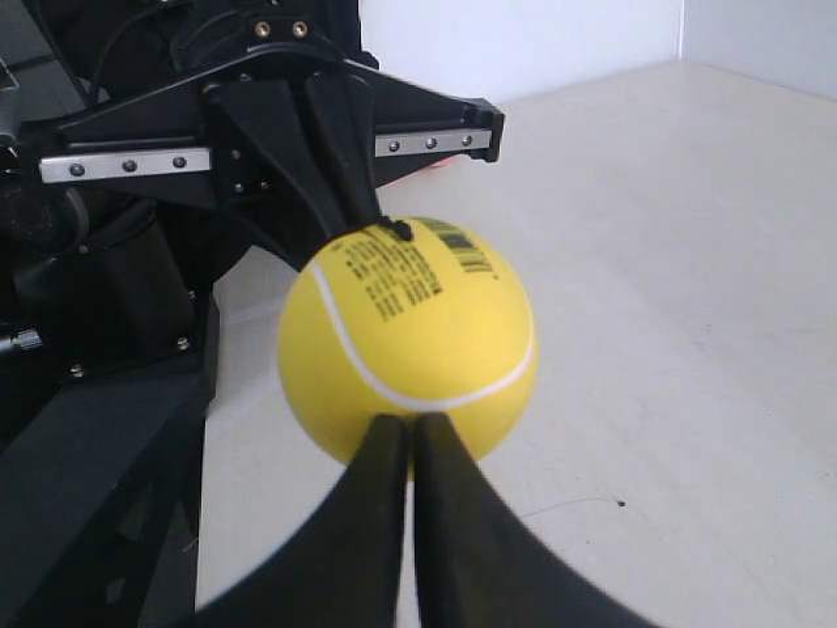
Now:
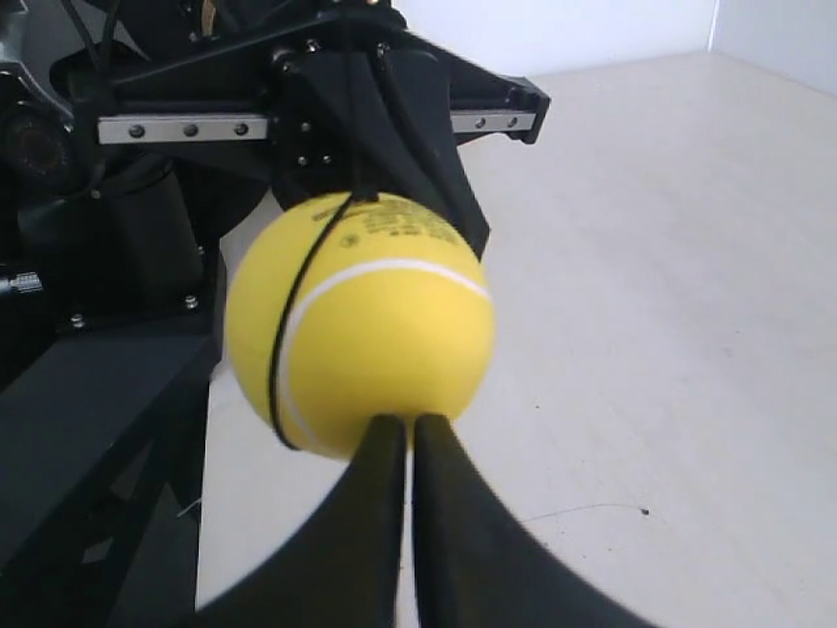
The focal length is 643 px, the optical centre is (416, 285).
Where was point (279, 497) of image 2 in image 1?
[272, 521]
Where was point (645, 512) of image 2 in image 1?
[621, 504]
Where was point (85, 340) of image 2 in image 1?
[85, 389]
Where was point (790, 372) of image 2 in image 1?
[761, 358]
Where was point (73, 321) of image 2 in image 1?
[73, 371]
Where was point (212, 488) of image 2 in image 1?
[209, 518]
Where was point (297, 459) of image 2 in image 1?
[290, 484]
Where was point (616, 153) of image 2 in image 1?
[591, 166]
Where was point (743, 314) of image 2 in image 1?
[715, 307]
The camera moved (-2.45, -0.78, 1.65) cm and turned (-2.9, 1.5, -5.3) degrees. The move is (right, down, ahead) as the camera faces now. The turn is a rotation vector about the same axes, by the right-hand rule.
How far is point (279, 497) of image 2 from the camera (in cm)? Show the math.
Match in image 1: (272, 521)
Lens distortion: small
Without the rotation = (272, 521) rotated by (2.9, -1.5, 5.3) degrees = (237, 471)
Parallax in x = 237 - 279 = -42 px
Pixels from centre = 237 - 416 = -179 px
Depth = (focal length * move right - pixels from centre * move ahead) / parallax = (643 * (-2.45) - (-179) * 1.65) / (-42) = (-1575.35 - (-295.35)) / (-42) = -1280 / (-42) = 30.5 cm
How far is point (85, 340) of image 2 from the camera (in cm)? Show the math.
Match in image 1: (85, 389)
Lens distortion: small
Without the rotation = (85, 389) rotated by (2.9, -1.5, 5.3) degrees = (59, 325)
Parallax in x = 59 - 85 = -26 px
Pixels from centre = 59 - 416 = -357 px
Depth = (focal length * move right - pixels from centre * move ahead) / parallax = (643 * (-2.45) - (-357) * 1.65) / (-26) = (-1575.35 - (-589.05)) / (-26) = -986.3 / (-26) = 37.9 cm
